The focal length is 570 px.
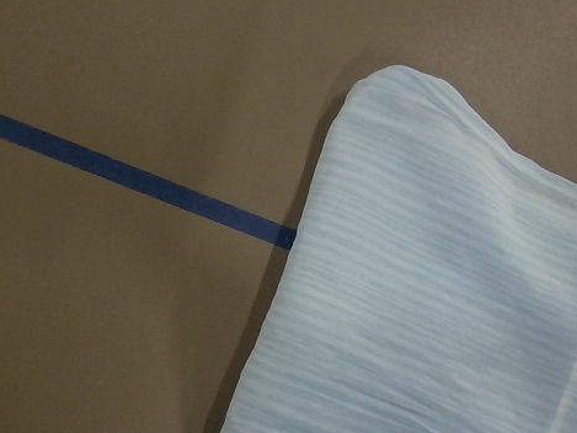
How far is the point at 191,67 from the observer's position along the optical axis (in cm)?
26.9

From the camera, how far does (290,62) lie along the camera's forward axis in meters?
0.28

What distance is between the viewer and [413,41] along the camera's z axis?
0.29 m

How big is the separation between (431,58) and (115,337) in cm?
20.5

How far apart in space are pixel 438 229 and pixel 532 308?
6.2 centimetres

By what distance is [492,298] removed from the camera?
0.940ft

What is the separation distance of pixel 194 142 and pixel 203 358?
0.10m

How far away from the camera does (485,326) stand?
0.935ft

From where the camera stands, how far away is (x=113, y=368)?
24.9 cm

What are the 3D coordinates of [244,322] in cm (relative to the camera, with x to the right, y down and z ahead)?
(-2.0, 4.9, 26.2)

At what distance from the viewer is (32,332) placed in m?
0.24

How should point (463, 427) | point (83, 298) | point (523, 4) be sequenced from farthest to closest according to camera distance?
point (523, 4) → point (463, 427) → point (83, 298)

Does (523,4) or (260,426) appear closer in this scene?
(260,426)

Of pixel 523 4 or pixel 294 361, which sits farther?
pixel 523 4

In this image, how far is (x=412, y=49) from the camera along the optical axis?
0.961 ft

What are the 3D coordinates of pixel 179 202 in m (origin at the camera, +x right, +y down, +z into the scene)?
(-0.050, -0.007, 0.260)

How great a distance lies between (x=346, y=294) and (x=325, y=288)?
0.01m

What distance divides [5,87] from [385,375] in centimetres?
21.8

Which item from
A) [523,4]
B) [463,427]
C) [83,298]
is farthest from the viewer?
[523,4]

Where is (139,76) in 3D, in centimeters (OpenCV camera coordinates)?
(-6.9, -6.5, 26.3)

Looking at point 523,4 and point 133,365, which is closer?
point 133,365

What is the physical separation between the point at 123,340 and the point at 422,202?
0.15 m

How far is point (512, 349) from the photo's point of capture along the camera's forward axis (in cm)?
28.7
